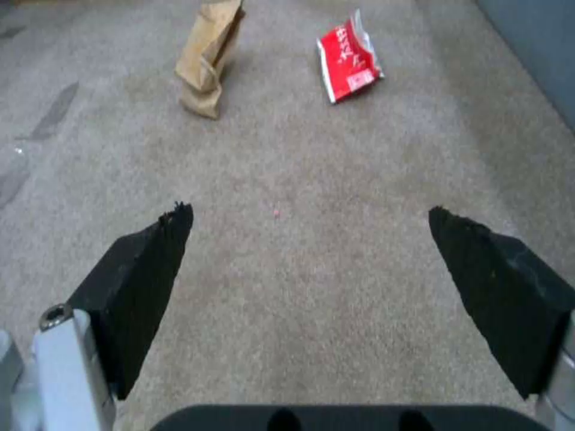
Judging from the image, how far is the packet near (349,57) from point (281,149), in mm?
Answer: Estimated: 196 millimetres.
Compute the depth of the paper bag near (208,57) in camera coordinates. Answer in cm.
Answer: It's 44.7 centimetres away.
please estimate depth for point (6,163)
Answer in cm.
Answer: 44.2 centimetres.
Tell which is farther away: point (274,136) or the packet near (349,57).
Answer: The packet near (349,57), it's more distant.
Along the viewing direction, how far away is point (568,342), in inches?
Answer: 2.7 inches or so.
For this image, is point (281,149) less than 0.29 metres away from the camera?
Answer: No
